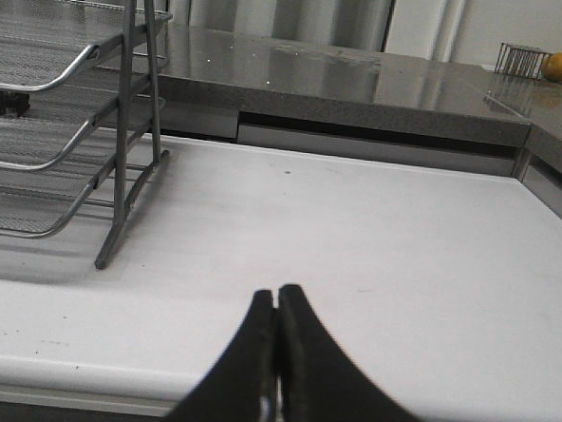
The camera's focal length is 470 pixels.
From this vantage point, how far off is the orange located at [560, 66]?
115.2 centimeters

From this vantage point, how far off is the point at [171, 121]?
73.1 centimeters

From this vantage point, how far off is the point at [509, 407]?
35.1 centimeters

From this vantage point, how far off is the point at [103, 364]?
33.3 centimeters

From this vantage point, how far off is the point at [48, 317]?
36.2 centimeters

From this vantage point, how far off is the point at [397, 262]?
50.1 centimeters

